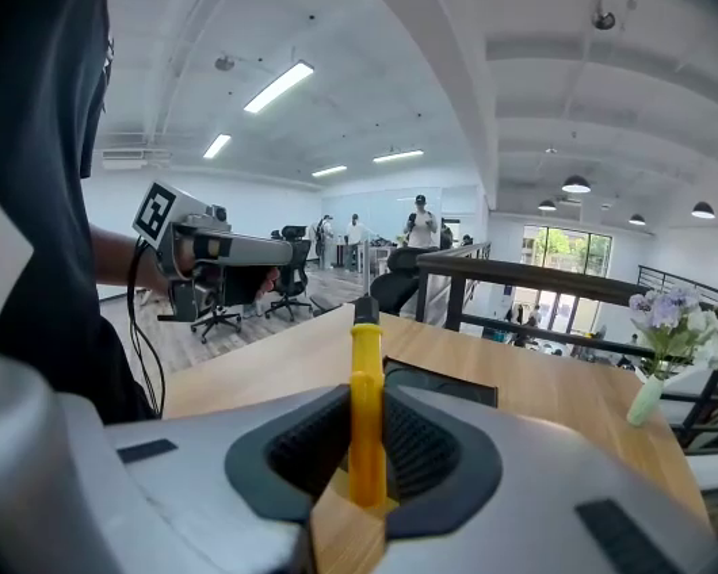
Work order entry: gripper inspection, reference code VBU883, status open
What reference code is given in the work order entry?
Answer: The reference code is VBU883.
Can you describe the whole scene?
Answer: The view is from a gripper above a wooden table in a white-walled office with ceiling lights and black office chairs. A person in dark clothing stands close by on the left with another handheld device, and a few people are in the background. On the right, a dark railing overlooks a lower area with large windows.
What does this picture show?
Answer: A gripper holds a yellow object with a dark tip over a wooden table in a bright, open office.
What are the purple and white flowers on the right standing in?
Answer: They are standing in a pale green vase.
Tell me how far into the scene the yellow handle located at (366, 406) sits, measured from the camera. Round it.
Answer: 0.1 m.
